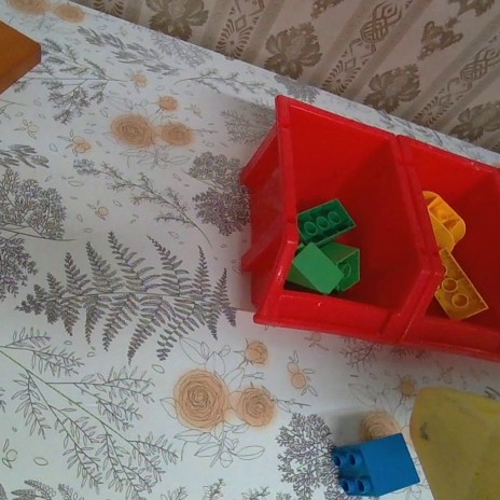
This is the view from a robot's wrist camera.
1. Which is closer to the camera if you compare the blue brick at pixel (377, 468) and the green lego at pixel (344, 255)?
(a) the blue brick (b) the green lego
a
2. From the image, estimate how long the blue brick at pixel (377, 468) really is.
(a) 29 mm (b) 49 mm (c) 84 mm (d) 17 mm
b
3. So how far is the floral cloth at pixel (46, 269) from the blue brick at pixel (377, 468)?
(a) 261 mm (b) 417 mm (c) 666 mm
a
